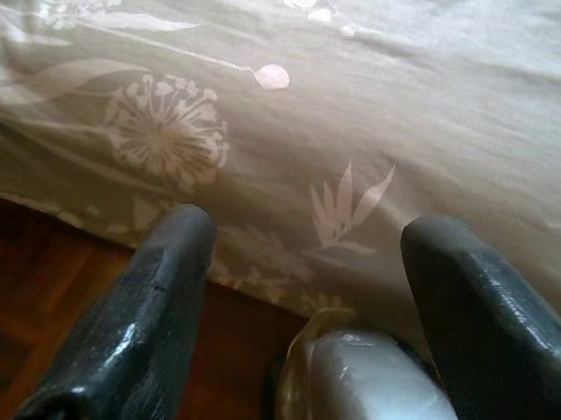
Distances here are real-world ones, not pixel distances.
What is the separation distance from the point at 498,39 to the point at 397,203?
0.139 metres

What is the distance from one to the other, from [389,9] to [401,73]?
5.4cm

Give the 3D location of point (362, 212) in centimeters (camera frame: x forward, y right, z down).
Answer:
(21.8, 4.9, 0.2)

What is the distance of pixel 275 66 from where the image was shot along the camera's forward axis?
0.230m

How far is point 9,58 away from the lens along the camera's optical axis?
241mm

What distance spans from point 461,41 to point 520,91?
0.164ft

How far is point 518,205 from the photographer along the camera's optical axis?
206 millimetres

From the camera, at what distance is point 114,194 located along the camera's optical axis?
28.9 cm

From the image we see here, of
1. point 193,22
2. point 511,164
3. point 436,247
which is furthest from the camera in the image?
point 193,22

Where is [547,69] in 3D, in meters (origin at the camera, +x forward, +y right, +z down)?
(0.234, 0.174, -0.092)

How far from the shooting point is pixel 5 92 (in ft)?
0.797

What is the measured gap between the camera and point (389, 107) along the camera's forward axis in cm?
22.1

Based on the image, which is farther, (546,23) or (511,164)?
(546,23)

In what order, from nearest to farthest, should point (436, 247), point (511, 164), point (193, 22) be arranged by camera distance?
point (436, 247)
point (511, 164)
point (193, 22)

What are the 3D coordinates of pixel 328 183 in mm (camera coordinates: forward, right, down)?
(218, 28, -16)

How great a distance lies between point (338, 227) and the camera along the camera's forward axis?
22.5 cm

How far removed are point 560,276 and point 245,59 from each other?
0.229 m

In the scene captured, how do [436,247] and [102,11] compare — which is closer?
[436,247]

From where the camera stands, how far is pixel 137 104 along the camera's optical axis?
0.751ft

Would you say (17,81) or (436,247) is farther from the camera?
(17,81)

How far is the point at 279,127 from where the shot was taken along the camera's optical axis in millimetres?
220

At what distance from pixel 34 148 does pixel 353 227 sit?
0.233 metres

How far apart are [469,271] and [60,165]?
0.290 meters
